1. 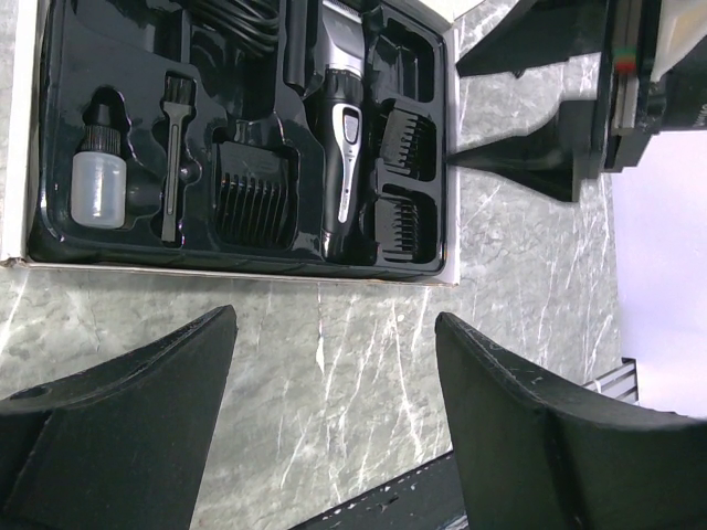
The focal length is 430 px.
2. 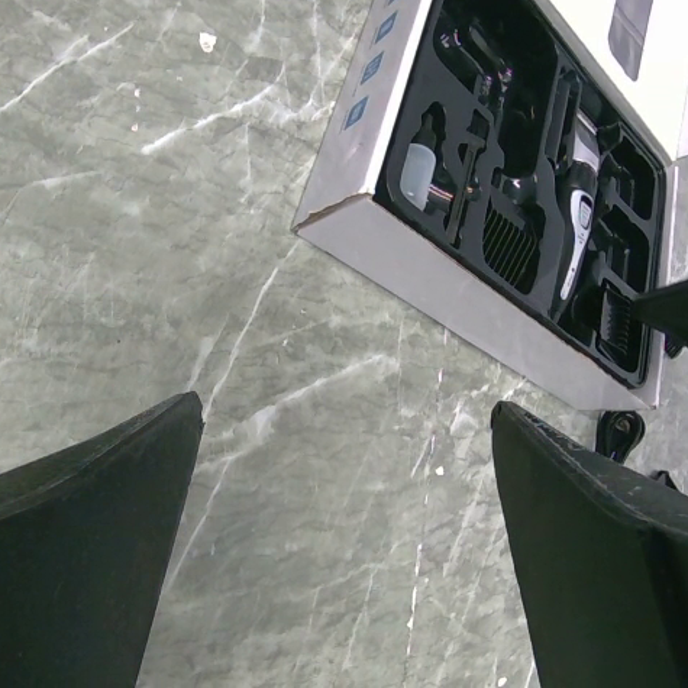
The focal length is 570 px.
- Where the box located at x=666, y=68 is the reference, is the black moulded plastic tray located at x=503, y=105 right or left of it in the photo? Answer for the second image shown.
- left
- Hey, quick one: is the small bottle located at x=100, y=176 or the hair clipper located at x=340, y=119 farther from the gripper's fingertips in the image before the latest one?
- the hair clipper
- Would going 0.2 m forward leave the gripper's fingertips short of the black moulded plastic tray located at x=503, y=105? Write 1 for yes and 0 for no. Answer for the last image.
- 1
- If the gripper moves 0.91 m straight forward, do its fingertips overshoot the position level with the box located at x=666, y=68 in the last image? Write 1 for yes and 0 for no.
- 1
